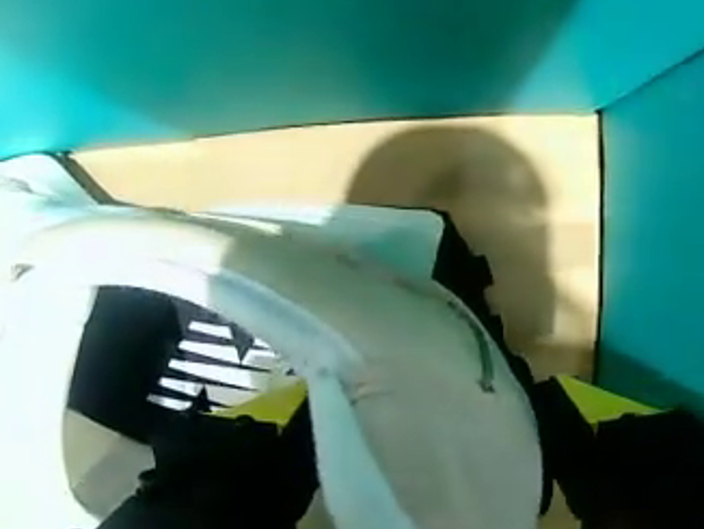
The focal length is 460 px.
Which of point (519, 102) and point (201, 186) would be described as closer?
point (519, 102)

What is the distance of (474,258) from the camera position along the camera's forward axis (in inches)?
5.75

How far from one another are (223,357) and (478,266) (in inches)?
3.34

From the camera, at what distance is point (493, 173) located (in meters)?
0.144

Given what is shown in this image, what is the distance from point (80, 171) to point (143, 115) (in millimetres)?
63

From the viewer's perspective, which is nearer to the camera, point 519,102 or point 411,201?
point 519,102

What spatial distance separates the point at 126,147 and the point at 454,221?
12.5 centimetres

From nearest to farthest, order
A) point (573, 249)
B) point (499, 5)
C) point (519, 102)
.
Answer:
point (499, 5) < point (519, 102) < point (573, 249)

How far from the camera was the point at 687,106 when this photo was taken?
8.4 centimetres

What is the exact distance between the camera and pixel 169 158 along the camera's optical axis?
0.509 ft

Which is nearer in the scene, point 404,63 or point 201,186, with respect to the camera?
point 404,63

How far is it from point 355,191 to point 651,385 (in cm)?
11.2

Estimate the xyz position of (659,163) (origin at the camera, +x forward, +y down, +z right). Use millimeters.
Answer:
(102, -27, 83)

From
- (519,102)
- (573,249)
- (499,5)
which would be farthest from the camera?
(573,249)

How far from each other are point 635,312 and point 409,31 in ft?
0.349

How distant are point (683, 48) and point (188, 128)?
0.143m

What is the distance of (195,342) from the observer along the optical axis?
119 millimetres

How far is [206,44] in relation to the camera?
0.260ft

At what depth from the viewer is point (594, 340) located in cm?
14.8

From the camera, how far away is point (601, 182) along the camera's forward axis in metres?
0.141

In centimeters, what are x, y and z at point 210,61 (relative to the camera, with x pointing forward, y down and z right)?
(8.8, -4.2, -3.2)

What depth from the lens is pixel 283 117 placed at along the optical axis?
136 mm

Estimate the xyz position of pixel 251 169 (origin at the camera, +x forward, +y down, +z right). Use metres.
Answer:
(0.152, -0.032, -0.035)
